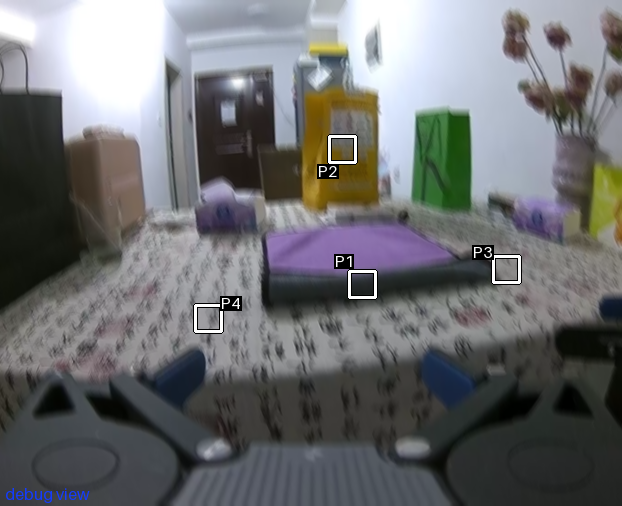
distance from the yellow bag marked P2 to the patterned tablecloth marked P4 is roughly 23 inches
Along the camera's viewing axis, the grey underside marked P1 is 15 inches out.
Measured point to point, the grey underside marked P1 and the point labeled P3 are 9 inches apart.
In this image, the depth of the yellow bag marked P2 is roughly 31 inches.
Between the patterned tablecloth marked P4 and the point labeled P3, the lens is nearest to the patterned tablecloth marked P4.
